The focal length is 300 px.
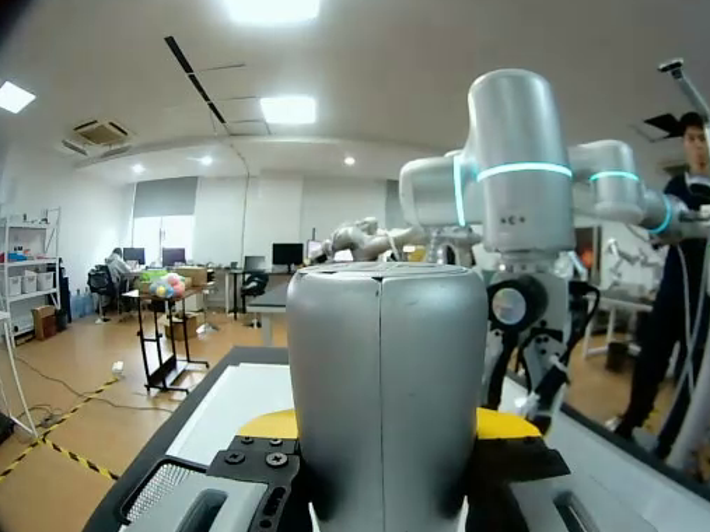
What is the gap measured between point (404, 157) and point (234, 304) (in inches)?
137.23

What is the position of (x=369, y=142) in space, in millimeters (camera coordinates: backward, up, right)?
(-3872, 1723, 157)

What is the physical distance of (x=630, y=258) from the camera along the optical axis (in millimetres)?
2418

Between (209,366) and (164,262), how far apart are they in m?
3.171

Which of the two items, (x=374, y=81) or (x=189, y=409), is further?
(x=374, y=81)

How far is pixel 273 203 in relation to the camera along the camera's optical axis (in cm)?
479.9

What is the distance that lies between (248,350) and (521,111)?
75.0 cm

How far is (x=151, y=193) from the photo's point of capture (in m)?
4.677

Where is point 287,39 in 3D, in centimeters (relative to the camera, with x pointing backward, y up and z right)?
(-172.9, 171.1, -57.2)

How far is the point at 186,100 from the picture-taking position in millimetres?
2399

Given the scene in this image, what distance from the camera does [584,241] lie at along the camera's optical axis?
12.916 ft

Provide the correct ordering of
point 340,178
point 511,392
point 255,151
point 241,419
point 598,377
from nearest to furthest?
point 241,419 → point 511,392 → point 598,377 → point 255,151 → point 340,178

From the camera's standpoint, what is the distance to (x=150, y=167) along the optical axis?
3.979 meters

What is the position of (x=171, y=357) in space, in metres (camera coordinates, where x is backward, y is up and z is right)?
(-2.208, -0.777, -1.677)

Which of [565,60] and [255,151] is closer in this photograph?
[565,60]

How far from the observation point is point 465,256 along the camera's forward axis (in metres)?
2.107

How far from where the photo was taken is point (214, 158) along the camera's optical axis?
13.374 feet

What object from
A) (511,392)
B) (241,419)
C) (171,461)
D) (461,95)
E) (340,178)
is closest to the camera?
(171,461)

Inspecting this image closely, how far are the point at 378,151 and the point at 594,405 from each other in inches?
156.06

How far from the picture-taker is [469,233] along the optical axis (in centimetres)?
201.2

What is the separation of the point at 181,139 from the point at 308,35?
2688mm

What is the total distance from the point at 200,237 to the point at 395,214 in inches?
134.11

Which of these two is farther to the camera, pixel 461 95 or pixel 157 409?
pixel 461 95
